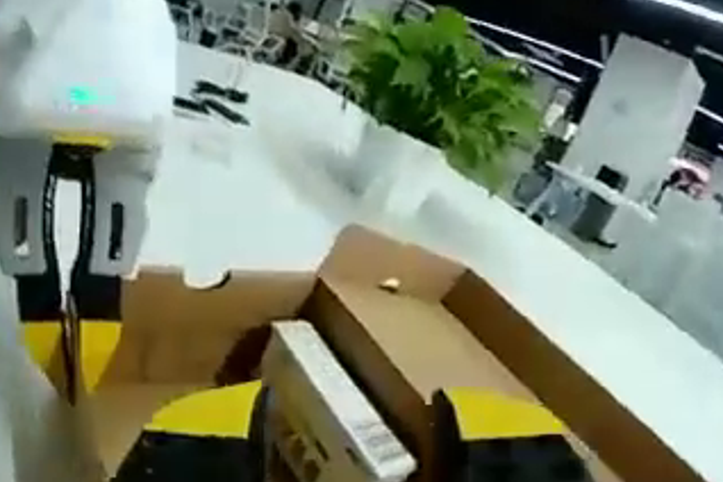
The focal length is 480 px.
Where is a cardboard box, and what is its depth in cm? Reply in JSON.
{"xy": [421, 351], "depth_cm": 27.4}
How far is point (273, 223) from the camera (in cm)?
56.4
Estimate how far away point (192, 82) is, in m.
1.042
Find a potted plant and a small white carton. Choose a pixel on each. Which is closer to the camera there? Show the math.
Potted plant: pixel (442, 101), depth ≈ 68.8 cm
Small white carton: pixel (339, 451), depth ≈ 21.3 cm
Compare the depths: 21.3 < 68.8
Closer to the camera: small white carton
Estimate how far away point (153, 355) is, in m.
0.258
